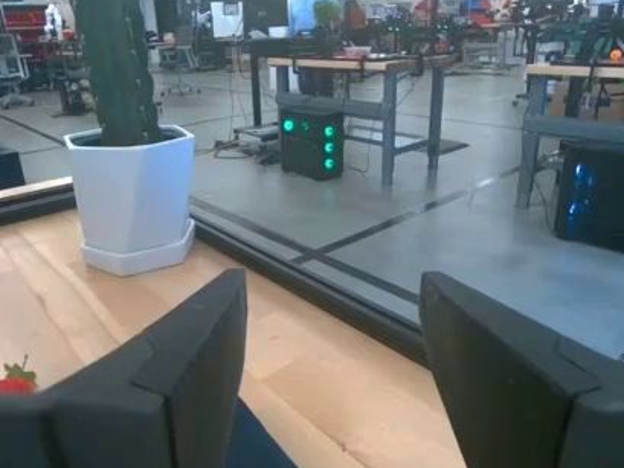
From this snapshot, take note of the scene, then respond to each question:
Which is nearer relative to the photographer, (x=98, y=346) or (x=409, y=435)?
(x=409, y=435)

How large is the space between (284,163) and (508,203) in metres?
1.420

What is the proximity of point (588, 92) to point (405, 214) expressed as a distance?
42.28 inches

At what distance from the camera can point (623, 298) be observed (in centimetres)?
184.4

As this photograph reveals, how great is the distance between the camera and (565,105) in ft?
8.609

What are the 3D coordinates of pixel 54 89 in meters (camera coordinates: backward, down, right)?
(-4.055, -1.223, -2.177)

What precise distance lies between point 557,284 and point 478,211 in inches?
31.17

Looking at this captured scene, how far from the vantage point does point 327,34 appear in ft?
10.007

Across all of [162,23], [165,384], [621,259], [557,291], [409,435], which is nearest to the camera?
[165,384]

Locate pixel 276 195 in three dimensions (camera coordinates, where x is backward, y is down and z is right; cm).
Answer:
(-290.5, -22.4, -20.9)

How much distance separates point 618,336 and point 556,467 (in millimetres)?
1844

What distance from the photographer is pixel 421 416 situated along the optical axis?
347mm

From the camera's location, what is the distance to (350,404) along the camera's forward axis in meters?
0.357

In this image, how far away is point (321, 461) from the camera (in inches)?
12.19

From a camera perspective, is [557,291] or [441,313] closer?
[441,313]

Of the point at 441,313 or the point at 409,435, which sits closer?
the point at 441,313

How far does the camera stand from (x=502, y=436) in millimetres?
77

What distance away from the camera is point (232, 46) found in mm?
3944

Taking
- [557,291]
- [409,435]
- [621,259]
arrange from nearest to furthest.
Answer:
[409,435], [557,291], [621,259]

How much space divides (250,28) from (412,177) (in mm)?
1477

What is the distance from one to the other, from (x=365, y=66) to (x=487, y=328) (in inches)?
109.11

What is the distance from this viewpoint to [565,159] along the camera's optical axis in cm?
226.9

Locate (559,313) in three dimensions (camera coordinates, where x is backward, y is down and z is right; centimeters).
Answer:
(-175.8, 27.3, 85.1)
